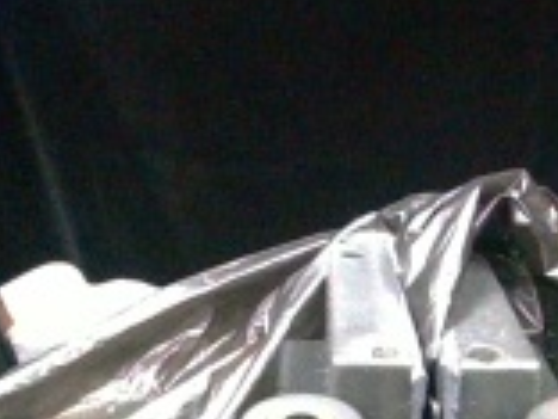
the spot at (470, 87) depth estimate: 40.0 inches
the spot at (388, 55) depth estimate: 40.0 inches
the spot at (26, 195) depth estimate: 51.5 inches
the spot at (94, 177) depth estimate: 49.2 inches
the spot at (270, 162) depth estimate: 45.3 inches
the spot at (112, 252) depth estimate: 52.7 inches
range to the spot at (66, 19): 43.5 inches
